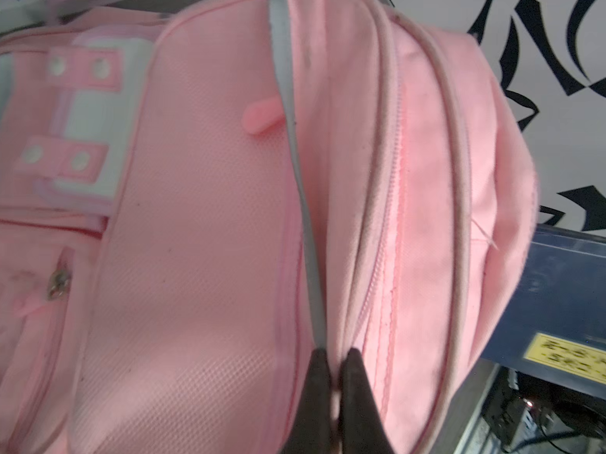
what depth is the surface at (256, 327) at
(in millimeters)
128

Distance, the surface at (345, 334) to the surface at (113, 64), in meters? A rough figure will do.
0.23

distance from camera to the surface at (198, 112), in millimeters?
136

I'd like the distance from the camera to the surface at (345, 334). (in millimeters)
78

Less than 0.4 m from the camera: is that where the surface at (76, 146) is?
yes

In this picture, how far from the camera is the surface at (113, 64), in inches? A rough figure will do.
8

